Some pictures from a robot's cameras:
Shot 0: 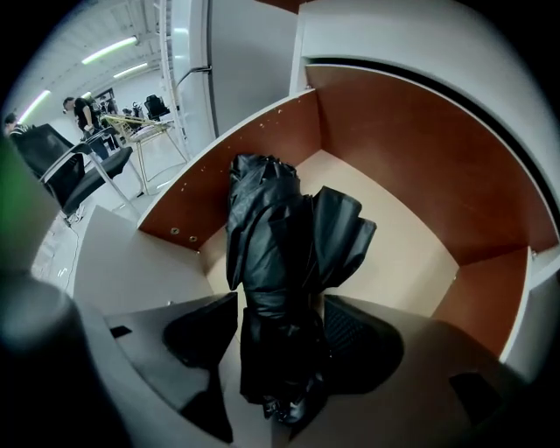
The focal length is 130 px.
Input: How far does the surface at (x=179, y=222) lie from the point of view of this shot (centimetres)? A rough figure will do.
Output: 13 cm
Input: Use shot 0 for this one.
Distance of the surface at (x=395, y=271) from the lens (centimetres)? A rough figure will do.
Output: 11 cm
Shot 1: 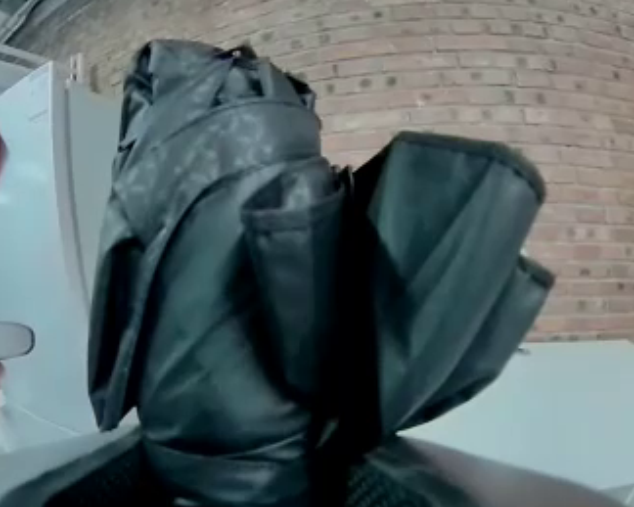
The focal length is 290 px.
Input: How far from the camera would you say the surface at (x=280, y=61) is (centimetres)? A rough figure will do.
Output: 90 cm
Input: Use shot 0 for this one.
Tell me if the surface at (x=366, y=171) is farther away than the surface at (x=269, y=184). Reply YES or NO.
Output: YES
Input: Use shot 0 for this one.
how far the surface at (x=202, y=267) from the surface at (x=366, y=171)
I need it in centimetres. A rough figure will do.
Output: 26 cm
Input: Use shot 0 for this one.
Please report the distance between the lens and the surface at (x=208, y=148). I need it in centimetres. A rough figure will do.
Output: 11 cm
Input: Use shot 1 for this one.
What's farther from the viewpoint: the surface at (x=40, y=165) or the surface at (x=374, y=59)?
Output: The surface at (x=374, y=59)
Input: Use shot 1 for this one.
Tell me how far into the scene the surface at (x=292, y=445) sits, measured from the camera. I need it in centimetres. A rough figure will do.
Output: 7 cm
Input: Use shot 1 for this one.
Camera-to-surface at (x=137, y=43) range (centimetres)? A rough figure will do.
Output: 95 cm
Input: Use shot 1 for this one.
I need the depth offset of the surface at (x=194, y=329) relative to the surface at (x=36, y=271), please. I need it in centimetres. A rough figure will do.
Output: -37 cm
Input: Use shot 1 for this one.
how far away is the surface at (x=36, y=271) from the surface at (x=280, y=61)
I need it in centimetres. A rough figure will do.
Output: 94 cm
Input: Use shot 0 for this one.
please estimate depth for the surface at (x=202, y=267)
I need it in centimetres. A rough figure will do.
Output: 17 cm
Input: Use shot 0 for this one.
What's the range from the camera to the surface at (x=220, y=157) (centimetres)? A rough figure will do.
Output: 12 cm
